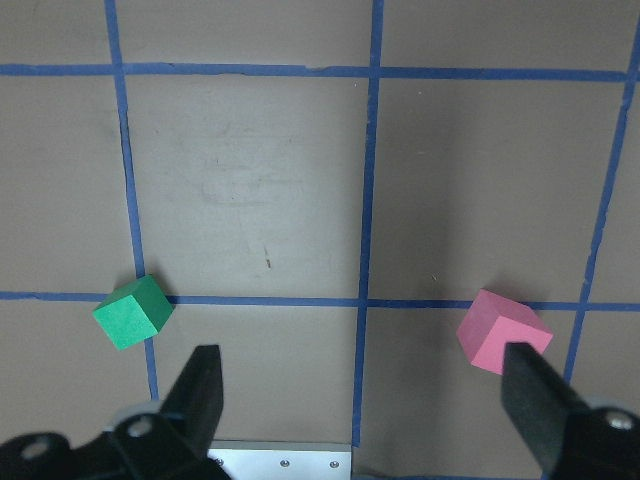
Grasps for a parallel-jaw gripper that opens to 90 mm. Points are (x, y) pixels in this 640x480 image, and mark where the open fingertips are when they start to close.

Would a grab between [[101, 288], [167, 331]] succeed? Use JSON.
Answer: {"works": true}

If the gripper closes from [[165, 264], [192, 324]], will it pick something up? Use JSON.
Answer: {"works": false, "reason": "misses"}

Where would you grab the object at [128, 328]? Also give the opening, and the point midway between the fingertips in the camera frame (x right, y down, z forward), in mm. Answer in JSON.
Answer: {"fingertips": [[95, 294], [175, 327]], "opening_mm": 88, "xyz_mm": [-200, 76, 487]}

